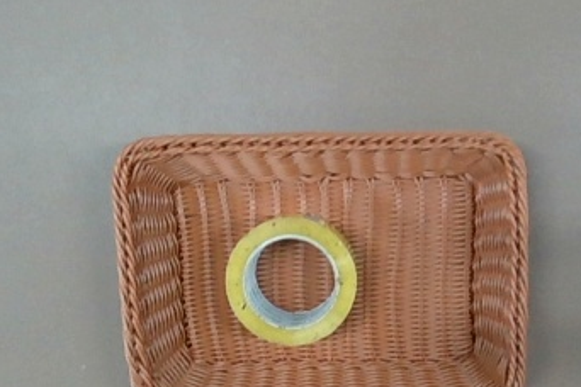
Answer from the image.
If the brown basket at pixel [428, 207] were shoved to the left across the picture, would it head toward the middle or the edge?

the middle

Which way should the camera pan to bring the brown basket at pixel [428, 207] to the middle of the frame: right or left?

right

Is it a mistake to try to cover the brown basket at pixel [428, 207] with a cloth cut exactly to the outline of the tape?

yes

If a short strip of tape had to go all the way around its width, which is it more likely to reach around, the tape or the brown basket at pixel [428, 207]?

the tape

